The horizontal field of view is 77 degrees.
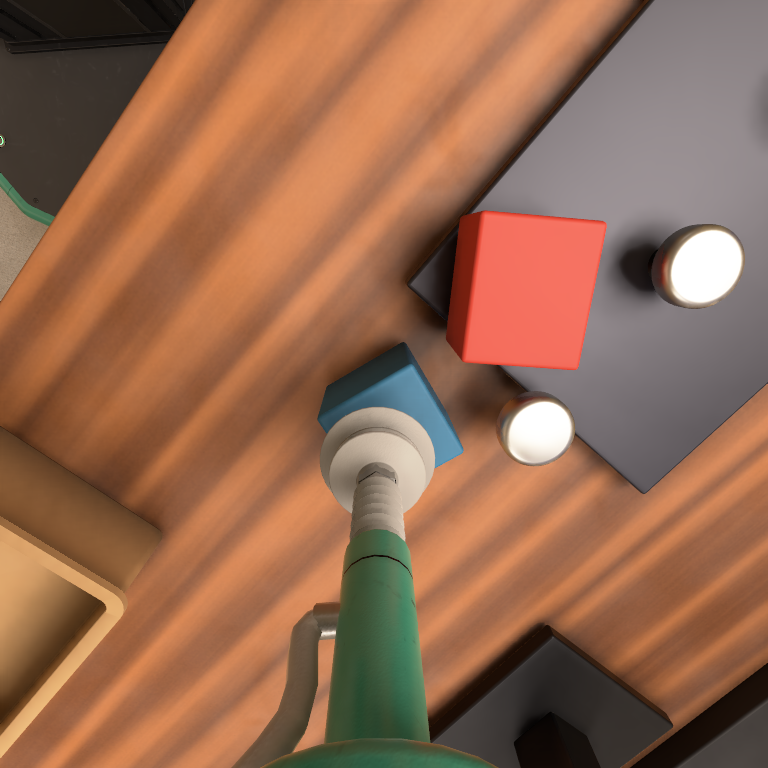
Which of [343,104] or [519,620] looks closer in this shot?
[343,104]

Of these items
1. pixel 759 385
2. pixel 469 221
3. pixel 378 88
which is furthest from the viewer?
pixel 759 385

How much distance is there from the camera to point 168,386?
26.0 cm

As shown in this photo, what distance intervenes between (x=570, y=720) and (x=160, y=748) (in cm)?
28.0

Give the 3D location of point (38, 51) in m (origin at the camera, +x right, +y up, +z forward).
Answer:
(-0.535, 0.514, 0.747)

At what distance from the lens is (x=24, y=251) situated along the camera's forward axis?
104.9 centimetres

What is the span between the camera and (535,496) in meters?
0.286

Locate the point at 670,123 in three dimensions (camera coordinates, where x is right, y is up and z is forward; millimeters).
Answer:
(129, 117, 217)

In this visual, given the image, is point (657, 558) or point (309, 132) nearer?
point (309, 132)

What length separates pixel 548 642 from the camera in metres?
0.299

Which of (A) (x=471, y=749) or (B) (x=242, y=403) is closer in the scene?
(B) (x=242, y=403)

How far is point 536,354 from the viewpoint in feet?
0.654

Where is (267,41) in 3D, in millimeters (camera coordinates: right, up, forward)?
(-52, 153, 216)

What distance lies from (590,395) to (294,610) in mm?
220

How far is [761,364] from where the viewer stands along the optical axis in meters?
0.251

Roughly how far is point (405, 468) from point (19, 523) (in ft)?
0.624

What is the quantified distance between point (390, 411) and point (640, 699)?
11.46 inches

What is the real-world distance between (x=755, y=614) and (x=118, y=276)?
1.429ft

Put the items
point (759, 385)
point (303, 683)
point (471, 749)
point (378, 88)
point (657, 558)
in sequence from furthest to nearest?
point (471, 749) > point (657, 558) > point (759, 385) > point (378, 88) > point (303, 683)

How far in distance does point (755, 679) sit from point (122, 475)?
0.429 metres

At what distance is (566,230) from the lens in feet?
0.609

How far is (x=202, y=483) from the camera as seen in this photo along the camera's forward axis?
0.278 m

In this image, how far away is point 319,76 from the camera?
0.724 ft
